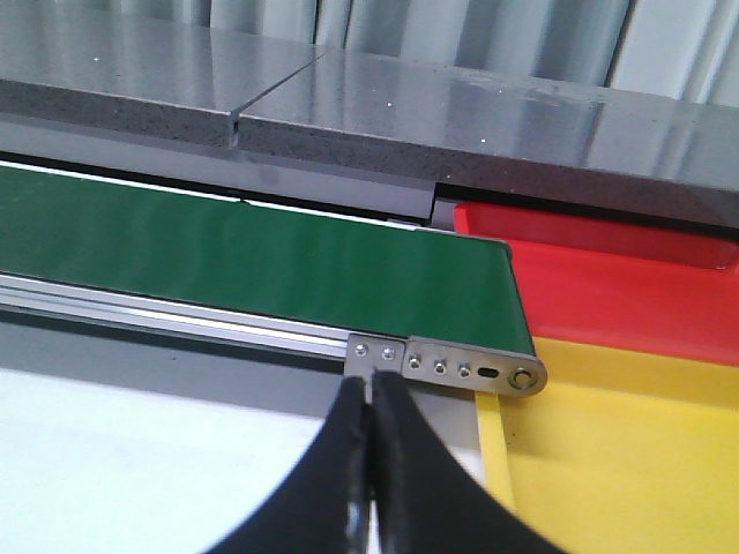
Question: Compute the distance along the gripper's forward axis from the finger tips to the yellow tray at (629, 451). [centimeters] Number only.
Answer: 19.7

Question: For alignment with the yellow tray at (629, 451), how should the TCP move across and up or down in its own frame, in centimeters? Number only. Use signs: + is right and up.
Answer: (+16.0, -16.5)

